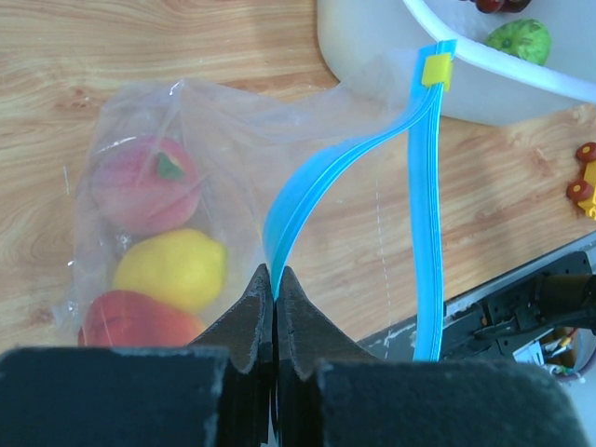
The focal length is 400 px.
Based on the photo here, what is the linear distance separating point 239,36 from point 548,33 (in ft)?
1.27

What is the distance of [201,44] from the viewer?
363mm

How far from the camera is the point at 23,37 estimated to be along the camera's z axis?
30.1 cm

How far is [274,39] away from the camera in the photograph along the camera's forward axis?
396 millimetres

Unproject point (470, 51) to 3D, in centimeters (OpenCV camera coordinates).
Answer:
(12.3, -12.3, 29.4)

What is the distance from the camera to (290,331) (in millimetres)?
88

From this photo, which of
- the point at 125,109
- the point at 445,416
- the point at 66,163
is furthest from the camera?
the point at 125,109

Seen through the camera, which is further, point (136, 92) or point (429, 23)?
point (136, 92)

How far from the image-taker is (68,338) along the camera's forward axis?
0.29 meters

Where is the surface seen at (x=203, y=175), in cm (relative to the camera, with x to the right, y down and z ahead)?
(-7.7, -3.9, 32.5)

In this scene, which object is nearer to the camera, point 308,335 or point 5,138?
point 308,335

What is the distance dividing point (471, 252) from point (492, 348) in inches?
4.36

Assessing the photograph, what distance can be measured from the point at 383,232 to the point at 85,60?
1.035 feet

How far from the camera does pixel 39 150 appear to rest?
0.30m

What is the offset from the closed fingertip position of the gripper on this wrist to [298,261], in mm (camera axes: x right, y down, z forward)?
(8, 17, 229)

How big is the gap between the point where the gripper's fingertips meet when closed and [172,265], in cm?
14.4

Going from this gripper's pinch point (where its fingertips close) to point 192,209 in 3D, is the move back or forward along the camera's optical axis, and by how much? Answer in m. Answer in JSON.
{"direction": "forward", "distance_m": 0.156}

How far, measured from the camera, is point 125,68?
1.089 feet

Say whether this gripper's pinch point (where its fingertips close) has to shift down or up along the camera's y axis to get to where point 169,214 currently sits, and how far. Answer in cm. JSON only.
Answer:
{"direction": "up", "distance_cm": 2.5}

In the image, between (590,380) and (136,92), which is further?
(590,380)

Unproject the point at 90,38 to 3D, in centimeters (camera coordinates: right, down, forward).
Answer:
(-17.1, -15.2, 32.2)

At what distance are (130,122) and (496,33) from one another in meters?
0.42

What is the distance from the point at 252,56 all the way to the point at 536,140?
0.40 metres

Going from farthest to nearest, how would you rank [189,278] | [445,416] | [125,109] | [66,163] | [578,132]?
[578,132] → [125,109] → [66,163] → [189,278] → [445,416]

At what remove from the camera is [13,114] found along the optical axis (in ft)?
0.96

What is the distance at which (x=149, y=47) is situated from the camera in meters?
0.34

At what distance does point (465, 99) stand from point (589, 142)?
0.31 meters
